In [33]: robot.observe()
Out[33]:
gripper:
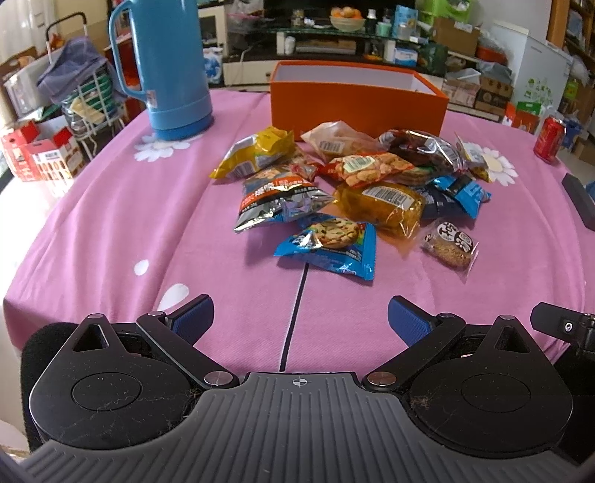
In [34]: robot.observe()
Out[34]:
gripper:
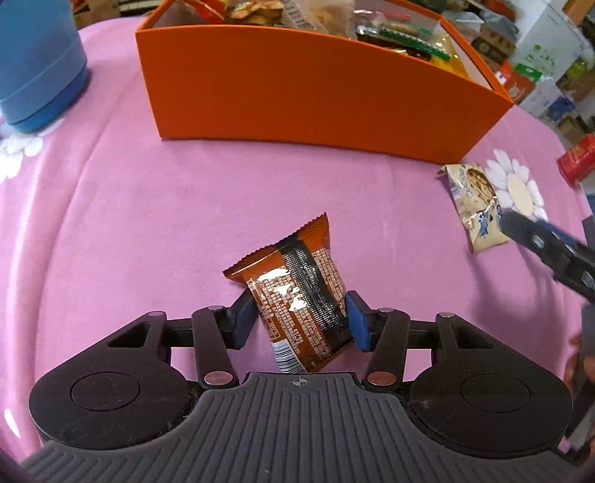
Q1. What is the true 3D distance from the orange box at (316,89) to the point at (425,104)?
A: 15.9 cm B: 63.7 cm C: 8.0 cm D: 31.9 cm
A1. C

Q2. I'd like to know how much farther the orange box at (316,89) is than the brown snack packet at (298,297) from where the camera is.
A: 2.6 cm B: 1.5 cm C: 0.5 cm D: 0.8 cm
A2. A

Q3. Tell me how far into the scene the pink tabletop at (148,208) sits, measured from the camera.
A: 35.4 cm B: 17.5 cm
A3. B

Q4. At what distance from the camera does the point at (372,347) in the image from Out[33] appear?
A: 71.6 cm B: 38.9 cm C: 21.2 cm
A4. C

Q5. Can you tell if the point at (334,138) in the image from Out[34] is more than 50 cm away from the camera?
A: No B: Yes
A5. A

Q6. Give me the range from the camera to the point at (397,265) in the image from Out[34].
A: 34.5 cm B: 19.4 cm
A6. B

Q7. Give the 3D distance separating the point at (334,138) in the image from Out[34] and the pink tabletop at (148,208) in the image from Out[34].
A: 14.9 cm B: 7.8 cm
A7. A

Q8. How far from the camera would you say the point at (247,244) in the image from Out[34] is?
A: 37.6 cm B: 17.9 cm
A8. B

